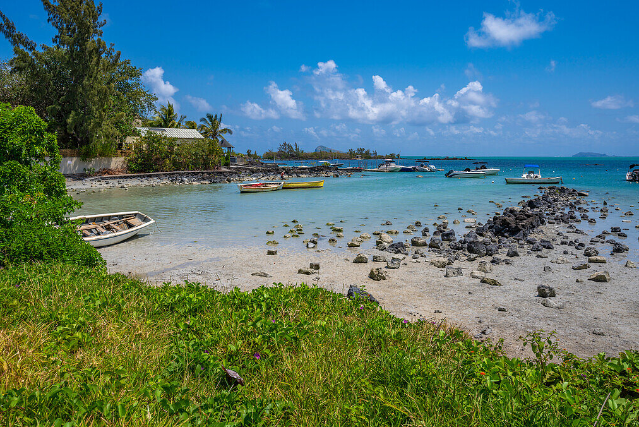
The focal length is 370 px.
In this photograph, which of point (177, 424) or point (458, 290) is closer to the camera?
point (177, 424)

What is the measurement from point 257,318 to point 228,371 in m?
0.95

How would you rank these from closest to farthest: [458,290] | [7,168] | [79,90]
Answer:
[7,168] → [458,290] → [79,90]

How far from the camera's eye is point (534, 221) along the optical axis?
1724 centimetres

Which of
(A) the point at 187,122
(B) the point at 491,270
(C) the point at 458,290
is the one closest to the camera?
(C) the point at 458,290

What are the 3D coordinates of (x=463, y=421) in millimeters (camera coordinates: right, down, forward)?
(1065, 1535, 2775)

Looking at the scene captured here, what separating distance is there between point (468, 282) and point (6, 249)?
9.41m

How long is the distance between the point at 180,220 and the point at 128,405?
56.2 ft

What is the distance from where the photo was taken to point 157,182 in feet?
140

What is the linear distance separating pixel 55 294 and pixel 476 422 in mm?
4842

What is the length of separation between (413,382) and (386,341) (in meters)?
0.96

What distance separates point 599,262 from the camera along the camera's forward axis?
10.7 m

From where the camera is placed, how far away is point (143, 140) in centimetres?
4826

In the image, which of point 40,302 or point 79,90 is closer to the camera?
point 40,302

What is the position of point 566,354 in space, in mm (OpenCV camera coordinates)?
(2622, 1500, 3982)

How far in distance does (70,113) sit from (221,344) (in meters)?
46.5

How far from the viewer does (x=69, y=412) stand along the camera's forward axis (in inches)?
102

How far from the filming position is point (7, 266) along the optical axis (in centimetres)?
616

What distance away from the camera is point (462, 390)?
3127mm

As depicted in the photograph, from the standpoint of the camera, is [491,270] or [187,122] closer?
[491,270]

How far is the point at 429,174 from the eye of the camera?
261 ft

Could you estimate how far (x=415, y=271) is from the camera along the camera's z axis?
33.0 feet

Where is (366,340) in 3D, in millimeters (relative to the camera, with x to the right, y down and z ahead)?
(523, 1405, 4160)
